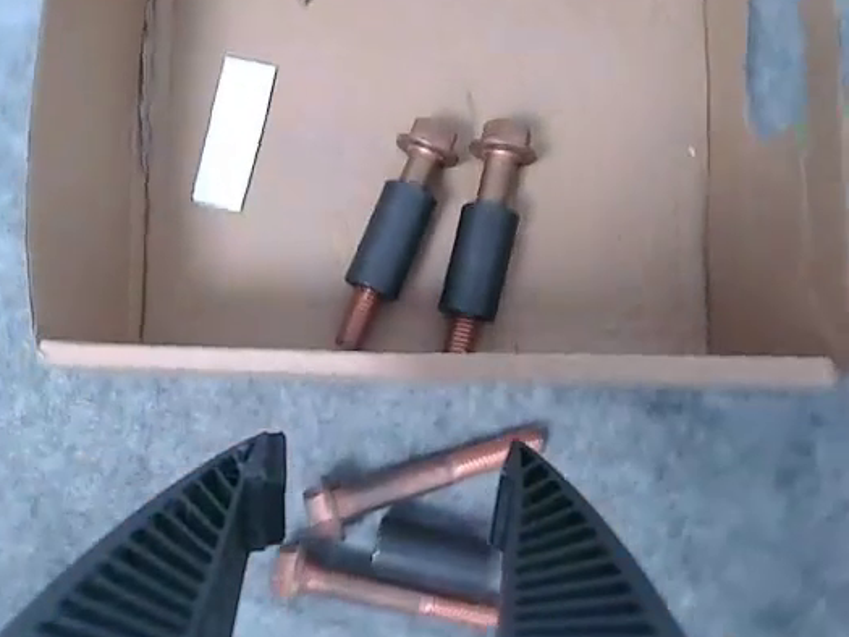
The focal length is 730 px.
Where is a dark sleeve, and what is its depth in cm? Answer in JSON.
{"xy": [437, 545], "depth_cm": 21.3}
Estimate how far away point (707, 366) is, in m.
0.157
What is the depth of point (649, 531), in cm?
22.2
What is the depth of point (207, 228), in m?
0.241
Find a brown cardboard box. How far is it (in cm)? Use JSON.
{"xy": [89, 191], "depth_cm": 20.9}
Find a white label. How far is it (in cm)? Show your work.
Pixel: (236, 133)
Edge pixels: (217, 207), (252, 59)
Size in pixels = sqrt((252 - 217)^2 + (207 - 59)^2) = 152 px
True size: about 5.1 cm
Depth = focal length * true size / size in pixels = 730 * 5.1 / 152 = 24.5 cm
